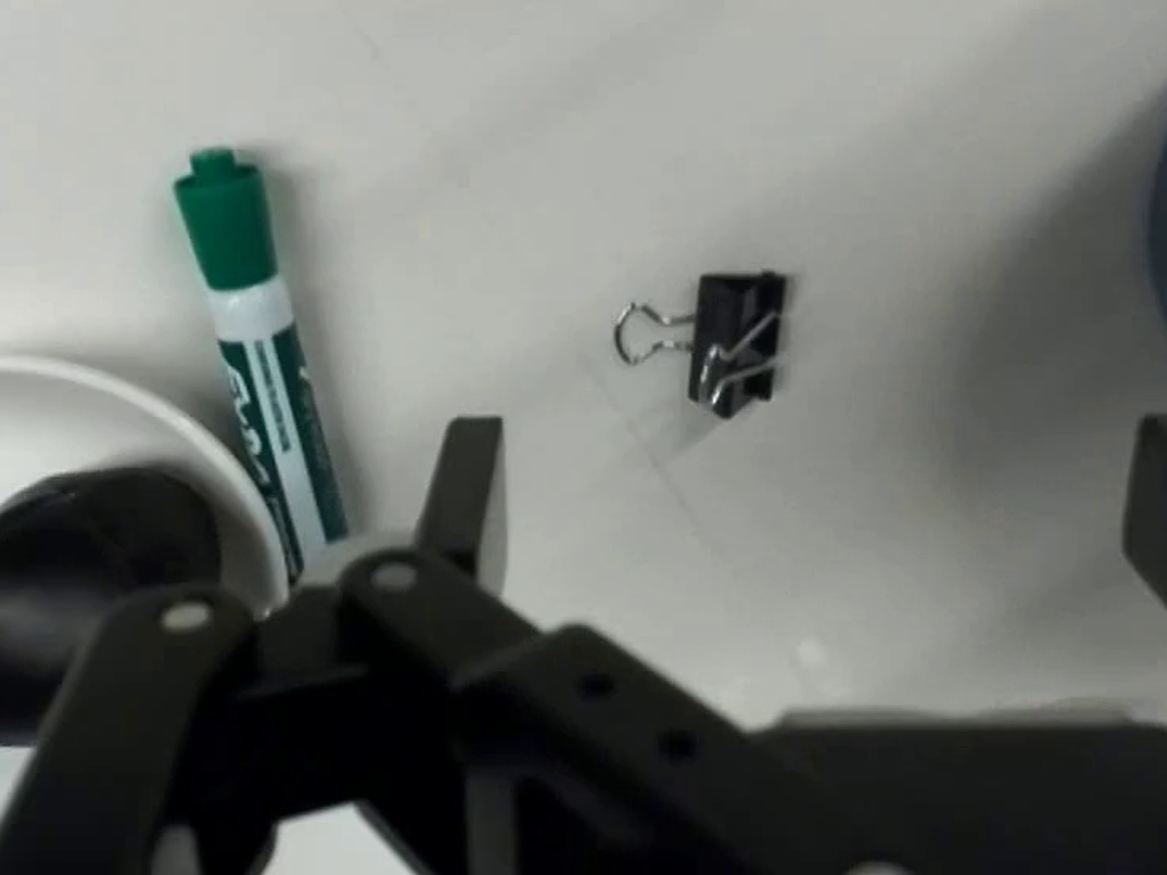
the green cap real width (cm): 1.7
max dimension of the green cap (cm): 3.0
